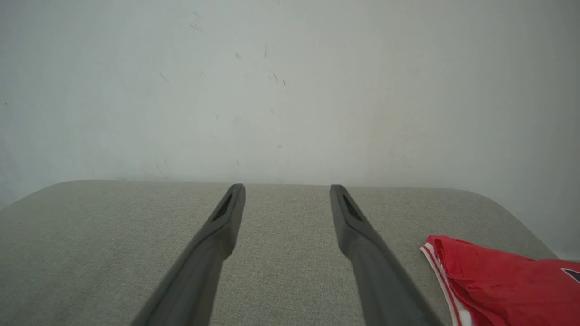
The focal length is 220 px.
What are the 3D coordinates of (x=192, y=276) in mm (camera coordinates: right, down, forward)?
(-28, 33, 64)

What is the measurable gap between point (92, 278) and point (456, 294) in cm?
42.7

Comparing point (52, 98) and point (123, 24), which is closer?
point (123, 24)

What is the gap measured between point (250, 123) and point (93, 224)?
0.368 meters

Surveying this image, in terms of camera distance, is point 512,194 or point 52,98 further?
point 52,98

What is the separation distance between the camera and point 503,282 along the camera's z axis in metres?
0.210

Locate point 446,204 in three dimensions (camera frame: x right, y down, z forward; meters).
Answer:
(0.269, 0.072, 0.377)

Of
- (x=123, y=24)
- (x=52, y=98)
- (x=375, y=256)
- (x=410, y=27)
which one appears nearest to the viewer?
(x=375, y=256)

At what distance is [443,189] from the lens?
42.7cm

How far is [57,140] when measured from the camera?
693mm

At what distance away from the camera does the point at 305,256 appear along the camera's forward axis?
28.8cm

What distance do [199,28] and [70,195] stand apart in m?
0.475

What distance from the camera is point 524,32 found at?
38.6 centimetres

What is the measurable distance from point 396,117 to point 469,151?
0.615ft

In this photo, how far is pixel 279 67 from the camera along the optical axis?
489mm

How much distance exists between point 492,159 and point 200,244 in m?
0.658

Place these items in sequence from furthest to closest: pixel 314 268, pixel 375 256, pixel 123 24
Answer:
pixel 123 24
pixel 314 268
pixel 375 256

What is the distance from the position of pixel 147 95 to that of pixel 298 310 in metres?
0.604

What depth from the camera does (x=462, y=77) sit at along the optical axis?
438 millimetres

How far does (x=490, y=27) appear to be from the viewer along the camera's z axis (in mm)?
395

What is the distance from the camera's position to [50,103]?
632 millimetres

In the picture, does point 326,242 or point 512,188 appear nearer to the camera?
point 326,242

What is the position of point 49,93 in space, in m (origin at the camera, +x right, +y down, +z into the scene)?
(-0.699, -0.203, 0.615)
